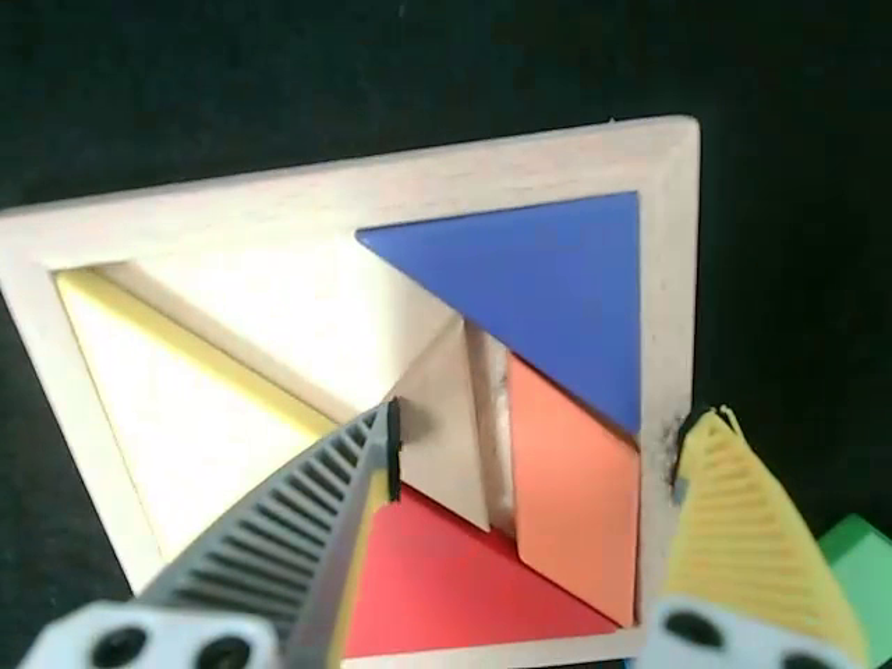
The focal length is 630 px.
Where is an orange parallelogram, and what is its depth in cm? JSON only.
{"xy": [572, 488], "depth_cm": 12.9}
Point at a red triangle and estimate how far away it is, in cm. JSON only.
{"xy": [446, 593], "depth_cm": 14.0}
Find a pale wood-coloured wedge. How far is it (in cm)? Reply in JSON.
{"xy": [441, 418], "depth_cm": 12.5}
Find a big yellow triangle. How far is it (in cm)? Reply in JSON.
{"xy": [174, 404], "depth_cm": 12.4}
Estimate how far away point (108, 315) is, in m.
0.12
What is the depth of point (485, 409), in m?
0.13
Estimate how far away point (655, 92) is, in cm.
10.6
